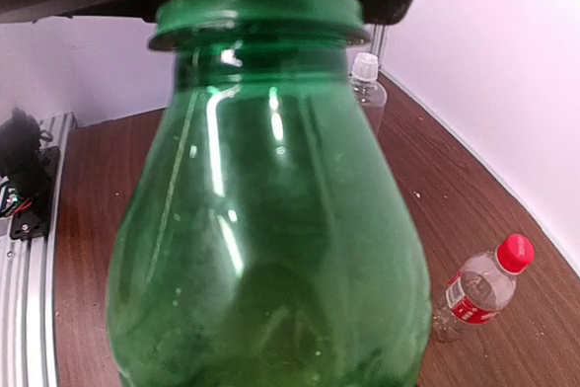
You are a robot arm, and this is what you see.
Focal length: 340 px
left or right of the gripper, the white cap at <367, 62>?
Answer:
Right
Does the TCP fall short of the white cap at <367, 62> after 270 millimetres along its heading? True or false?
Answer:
True
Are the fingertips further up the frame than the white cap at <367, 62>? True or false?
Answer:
False
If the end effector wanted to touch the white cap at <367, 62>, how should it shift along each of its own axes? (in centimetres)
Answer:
Right by 11.3 centimetres, up by 4.6 centimetres, forward by 33.9 centimetres
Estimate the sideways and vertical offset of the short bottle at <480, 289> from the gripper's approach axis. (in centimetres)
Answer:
Right by 18.4 centimetres, down by 11.3 centimetres
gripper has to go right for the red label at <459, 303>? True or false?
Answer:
True
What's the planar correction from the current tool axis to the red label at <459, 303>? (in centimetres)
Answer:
Right by 17.3 centimetres, down by 13.7 centimetres
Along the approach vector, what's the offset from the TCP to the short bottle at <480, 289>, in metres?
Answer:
About 0.117 metres
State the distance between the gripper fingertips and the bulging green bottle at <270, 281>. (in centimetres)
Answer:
About 5.9 centimetres
